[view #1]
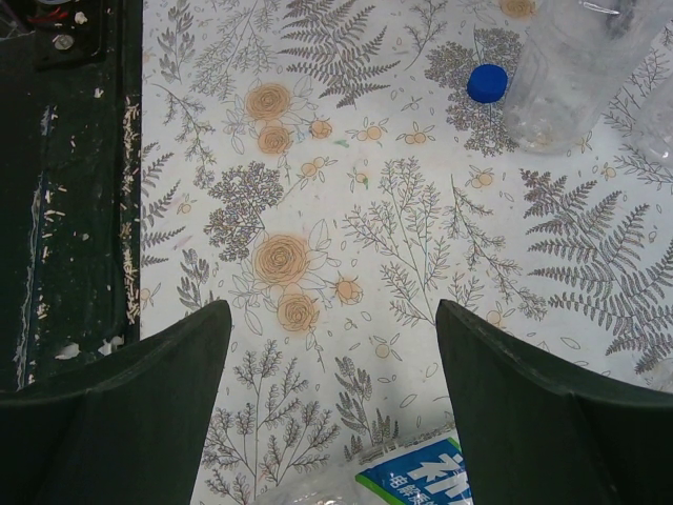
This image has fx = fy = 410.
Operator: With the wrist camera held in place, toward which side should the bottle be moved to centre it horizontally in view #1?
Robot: Left
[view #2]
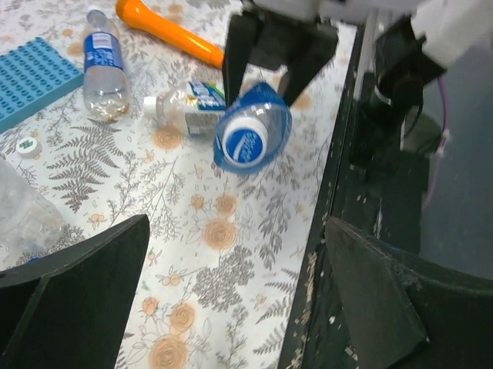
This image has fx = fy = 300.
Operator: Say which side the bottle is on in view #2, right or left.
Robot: Left
